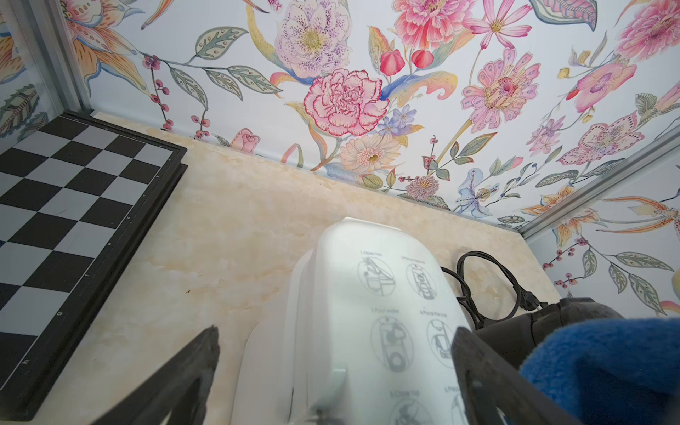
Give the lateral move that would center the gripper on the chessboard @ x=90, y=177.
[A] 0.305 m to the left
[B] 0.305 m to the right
A

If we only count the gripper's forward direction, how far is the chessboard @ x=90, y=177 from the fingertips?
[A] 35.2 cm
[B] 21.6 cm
B

